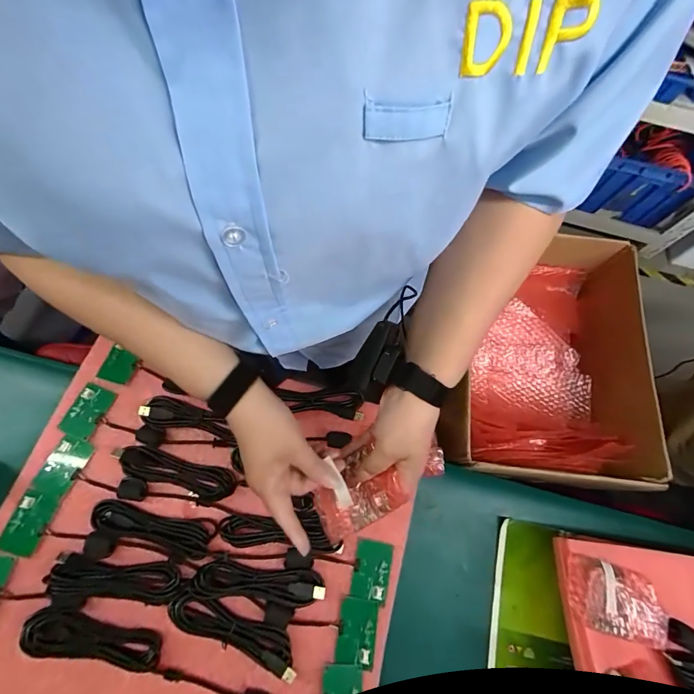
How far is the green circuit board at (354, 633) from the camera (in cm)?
44.0
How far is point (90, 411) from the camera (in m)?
0.496
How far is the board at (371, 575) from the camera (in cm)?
46.3
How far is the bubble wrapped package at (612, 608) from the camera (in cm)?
42.3
